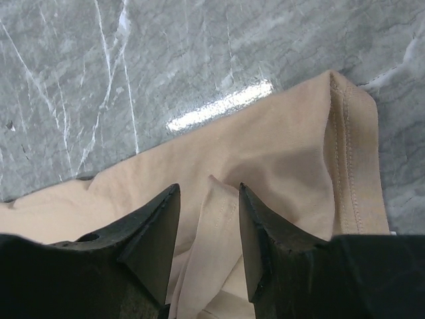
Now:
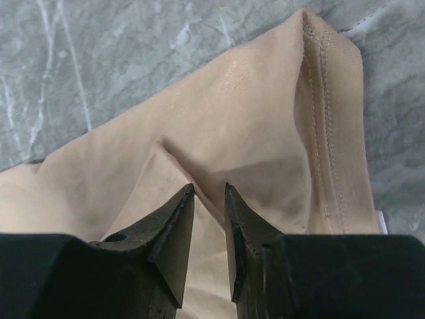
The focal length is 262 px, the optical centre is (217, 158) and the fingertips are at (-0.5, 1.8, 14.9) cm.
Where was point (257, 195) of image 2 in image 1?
[288, 214]
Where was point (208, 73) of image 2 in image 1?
[249, 113]
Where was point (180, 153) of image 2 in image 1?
[222, 176]
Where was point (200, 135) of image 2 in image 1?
[240, 162]
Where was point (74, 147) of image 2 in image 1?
[122, 167]
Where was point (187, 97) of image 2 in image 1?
[231, 131]
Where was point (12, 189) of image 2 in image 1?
[62, 202]
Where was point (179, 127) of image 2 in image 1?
[222, 155]
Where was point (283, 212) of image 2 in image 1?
[310, 230]
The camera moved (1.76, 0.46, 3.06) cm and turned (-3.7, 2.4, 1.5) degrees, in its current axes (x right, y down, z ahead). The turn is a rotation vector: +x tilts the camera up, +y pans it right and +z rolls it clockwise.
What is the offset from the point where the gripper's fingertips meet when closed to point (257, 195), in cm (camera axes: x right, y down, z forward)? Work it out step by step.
Same point in image 1: (288, 214)
Lens distortion: small
Without the rotation = (288, 214) rotated by (3.7, -2.4, -1.5) degrees = (277, 194)
Shift in x = 277 - 257 = 20 px
Pixels from centre = 277 - 217 = 60 px
Depth = (focal length × move right - pixels from centre × move ahead) / shift = (262 × 1.76 - 60 × 3.06) / 20 = (461.12 - 183.6) / 20 = 277.52 / 20 = 13.9 cm
Right of the camera = (x - centre x) × depth / focal length = (257 - 217) × 13.9 / 262 = 2.1 cm
Down from the camera = (y - centre y) × depth / focal length = (195 - 158) × 13.9 / 262 = 2.0 cm
From the fingertips = (right, down, depth) - fingertips = (2.1, 2.0, 13.9) - (-0.5, 1.8, 14.9) = (2.6, 0.2, -1.0) cm
Between the fingers? maybe
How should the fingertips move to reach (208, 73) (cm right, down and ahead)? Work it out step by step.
Same point in image 1: (249, 113)
Lens distortion: small
Without the rotation = (249, 113) rotated by (3.7, -2.4, -1.5) degrees = (237, 95)
Shift in x = 237 - 208 = 29 px
Pixels from centre = 237 - 217 = 20 px
Depth = (focal length × move right - pixels from centre × move ahead) / shift = (262 × 1.76 - 20 × 3.06) / 29 = (461.12 - 61.2) / 29 = 399.92 / 29 = 13.8 cm
Right of the camera = (x - centre x) × depth / focal length = (208 - 217) × 13.8 / 262 = -0.5 cm
Down from the camera = (y - centre y) × depth / focal length = (73 - 158) × 13.8 / 262 = -4.5 cm
From the fingertips = (right, down, depth) - fingertips = (-0.5, -4.5, 13.8) - (-0.5, 1.8, 14.9) = (0.0, -6.3, -1.1) cm
Between the fingers? no
